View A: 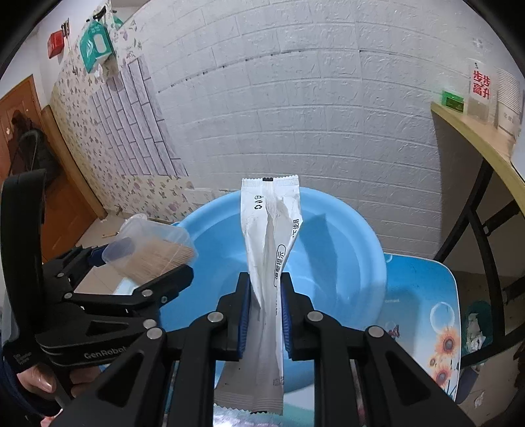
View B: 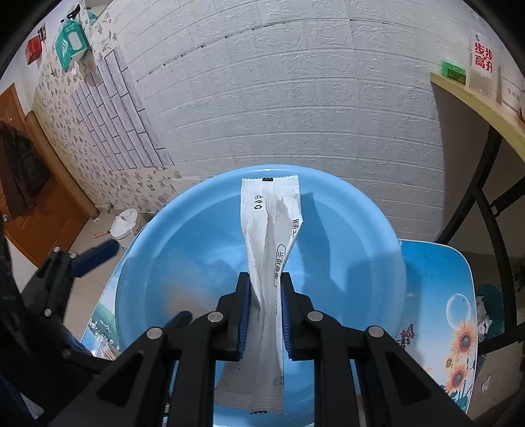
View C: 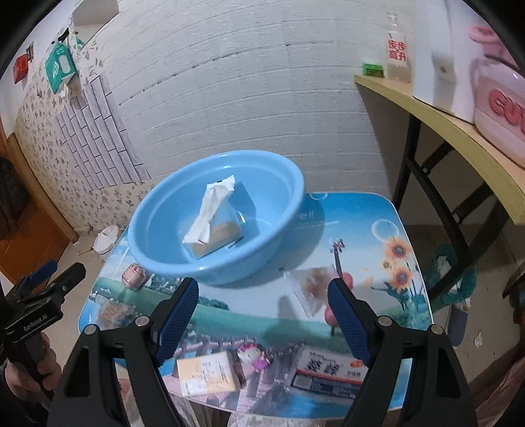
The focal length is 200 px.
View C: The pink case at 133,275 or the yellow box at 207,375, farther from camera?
The pink case.
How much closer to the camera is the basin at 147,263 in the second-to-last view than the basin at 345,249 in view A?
34 mm.
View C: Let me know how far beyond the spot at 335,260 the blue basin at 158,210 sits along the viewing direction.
Around 41 mm.
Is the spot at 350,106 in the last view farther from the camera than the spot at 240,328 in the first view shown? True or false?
True.
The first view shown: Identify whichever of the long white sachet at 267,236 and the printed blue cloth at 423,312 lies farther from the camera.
The printed blue cloth.
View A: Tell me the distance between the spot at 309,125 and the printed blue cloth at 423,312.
Around 517 mm.
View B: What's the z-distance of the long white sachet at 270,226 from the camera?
Around 143 mm.
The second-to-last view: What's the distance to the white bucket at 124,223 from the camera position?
Around 977 mm.
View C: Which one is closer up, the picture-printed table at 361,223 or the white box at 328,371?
The white box.
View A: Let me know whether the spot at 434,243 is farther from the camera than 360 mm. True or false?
True.
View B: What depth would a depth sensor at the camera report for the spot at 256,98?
Around 465 mm.
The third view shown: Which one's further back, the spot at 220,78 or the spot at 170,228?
The spot at 220,78.
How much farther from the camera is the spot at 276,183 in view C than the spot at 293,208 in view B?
151 mm.
